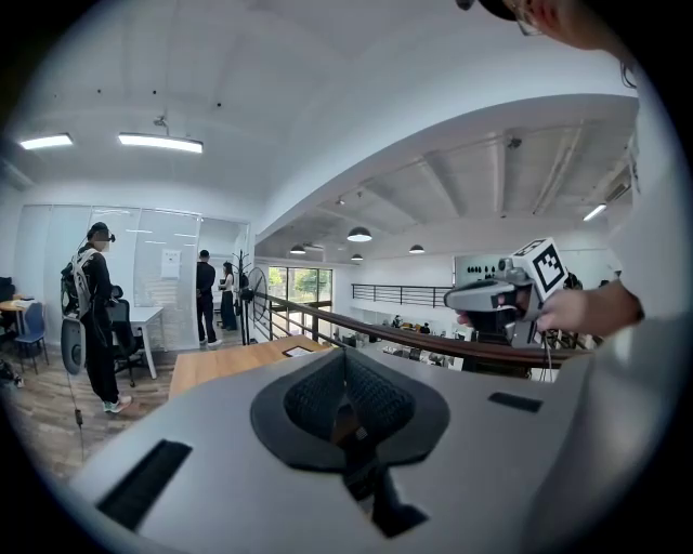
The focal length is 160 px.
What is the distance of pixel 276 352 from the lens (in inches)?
41.17

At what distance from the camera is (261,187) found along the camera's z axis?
308.9 cm

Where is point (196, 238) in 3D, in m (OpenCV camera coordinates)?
(-2.595, -0.602, 2.250)

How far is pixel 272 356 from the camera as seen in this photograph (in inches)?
38.43

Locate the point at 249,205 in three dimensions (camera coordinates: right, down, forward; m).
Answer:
(-1.961, -1.407, 2.959)

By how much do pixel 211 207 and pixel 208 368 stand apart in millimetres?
2997

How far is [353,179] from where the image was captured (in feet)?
4.219

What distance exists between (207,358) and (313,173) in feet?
6.222

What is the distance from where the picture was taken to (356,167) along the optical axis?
1.127 metres

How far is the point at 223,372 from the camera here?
0.708 m

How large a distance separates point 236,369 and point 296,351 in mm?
422

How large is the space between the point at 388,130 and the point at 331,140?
0.758 meters

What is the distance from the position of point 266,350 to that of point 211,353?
0.404 m

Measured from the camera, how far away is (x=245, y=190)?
112.50 inches

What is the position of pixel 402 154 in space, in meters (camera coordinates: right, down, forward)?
(0.398, -0.818, 0.940)

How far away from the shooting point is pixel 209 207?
2395mm

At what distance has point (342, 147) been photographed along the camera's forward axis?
1.242 metres
